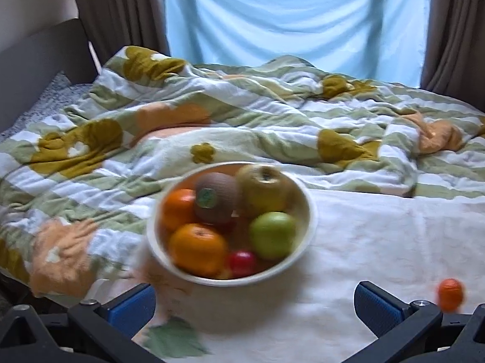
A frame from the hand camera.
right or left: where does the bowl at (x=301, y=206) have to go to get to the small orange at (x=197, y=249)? Left
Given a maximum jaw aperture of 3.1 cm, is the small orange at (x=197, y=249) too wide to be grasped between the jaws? Yes
